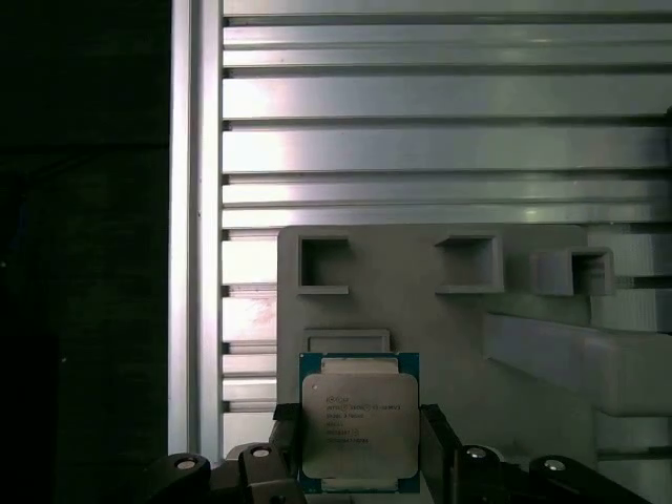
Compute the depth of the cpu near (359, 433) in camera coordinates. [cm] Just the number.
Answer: 14.9
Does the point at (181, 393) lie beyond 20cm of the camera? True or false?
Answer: true
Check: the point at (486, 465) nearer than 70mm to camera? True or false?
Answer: false
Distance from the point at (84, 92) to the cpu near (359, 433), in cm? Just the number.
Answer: 133.3
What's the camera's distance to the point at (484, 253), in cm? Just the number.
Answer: 26.3
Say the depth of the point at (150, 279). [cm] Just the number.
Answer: 111.1
